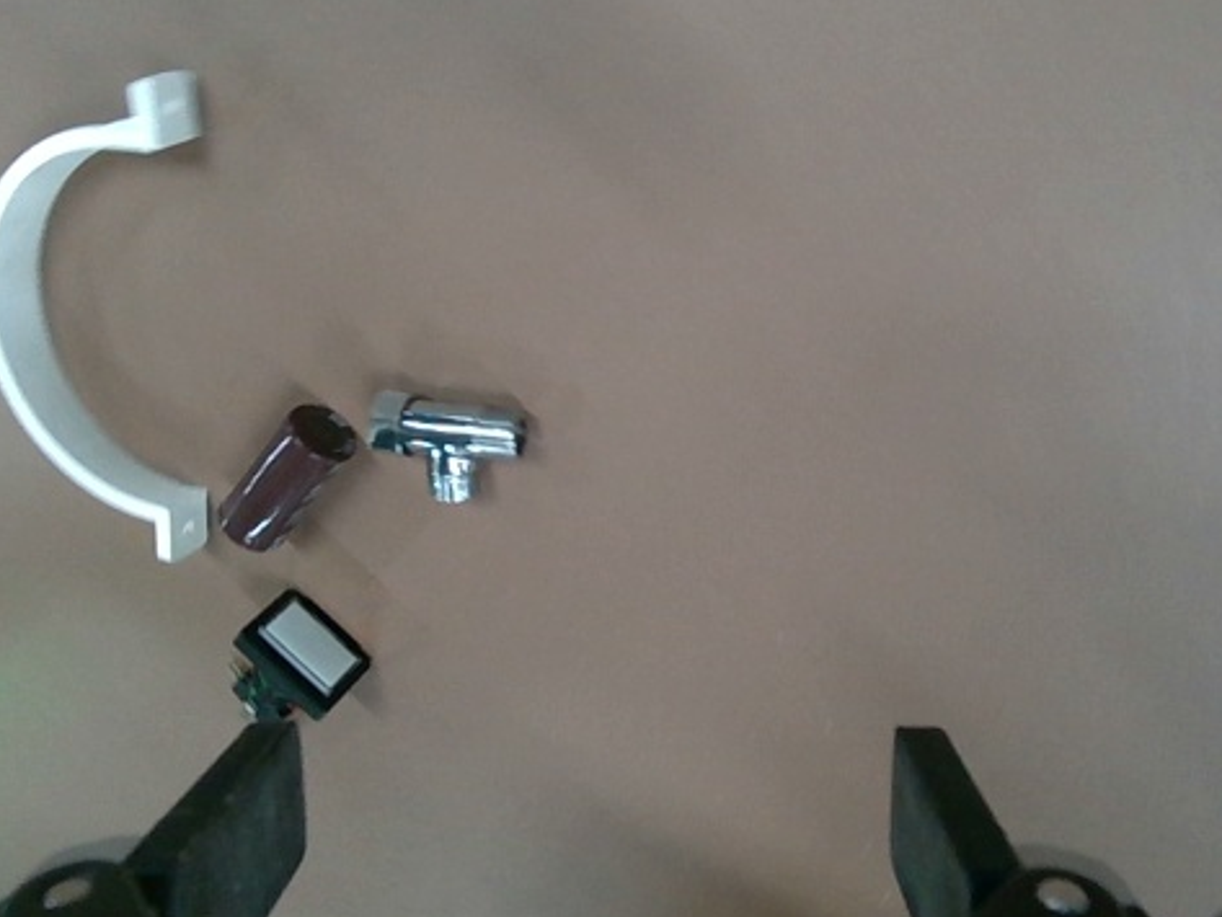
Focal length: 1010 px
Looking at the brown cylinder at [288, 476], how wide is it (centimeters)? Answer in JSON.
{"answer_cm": 2.7}

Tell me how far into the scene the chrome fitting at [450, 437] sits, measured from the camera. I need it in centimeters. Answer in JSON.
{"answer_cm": 37.5}

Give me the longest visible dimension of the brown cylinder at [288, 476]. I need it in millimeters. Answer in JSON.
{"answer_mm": 68}

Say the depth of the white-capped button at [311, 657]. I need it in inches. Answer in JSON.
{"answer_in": 16.6}

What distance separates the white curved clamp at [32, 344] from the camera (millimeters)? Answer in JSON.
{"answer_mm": 425}

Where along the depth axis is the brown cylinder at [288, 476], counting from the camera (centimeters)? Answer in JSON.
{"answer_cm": 39.2}

